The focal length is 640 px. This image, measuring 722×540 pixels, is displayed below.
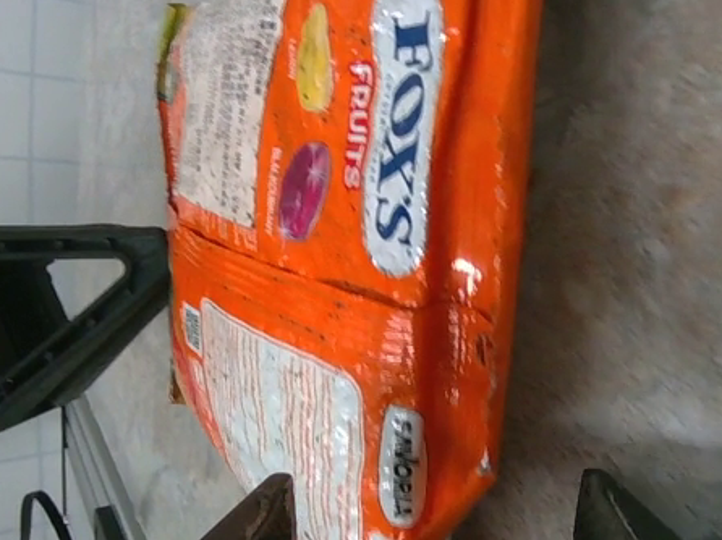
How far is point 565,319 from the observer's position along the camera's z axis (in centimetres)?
9.7

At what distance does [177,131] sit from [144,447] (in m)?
0.241

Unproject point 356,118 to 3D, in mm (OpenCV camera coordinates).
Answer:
(-1, -25, 104)

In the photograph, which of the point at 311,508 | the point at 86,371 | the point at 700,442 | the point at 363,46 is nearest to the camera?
the point at 700,442

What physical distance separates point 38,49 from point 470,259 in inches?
23.03

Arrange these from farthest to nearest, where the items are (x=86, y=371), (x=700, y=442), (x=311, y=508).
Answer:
(x=86, y=371) > (x=311, y=508) > (x=700, y=442)

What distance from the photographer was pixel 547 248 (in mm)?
100

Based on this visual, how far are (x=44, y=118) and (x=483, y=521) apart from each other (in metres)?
0.576

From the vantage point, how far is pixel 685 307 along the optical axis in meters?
0.079

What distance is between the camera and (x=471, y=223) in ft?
0.279

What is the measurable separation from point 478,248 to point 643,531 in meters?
0.040

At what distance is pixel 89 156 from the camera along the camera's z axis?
47.7cm

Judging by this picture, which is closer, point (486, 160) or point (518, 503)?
point (486, 160)

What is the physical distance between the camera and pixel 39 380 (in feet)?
0.644

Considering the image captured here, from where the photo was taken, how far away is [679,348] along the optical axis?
0.080 metres

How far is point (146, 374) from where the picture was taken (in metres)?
0.347

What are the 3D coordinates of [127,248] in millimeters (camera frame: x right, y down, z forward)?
(-70, -7, 198)

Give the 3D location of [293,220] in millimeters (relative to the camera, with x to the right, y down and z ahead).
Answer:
(-12, -9, 117)

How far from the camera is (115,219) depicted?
404 millimetres

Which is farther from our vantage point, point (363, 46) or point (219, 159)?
point (219, 159)

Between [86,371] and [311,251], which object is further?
[86,371]

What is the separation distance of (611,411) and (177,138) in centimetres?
12.7

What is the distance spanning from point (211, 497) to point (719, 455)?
219 mm
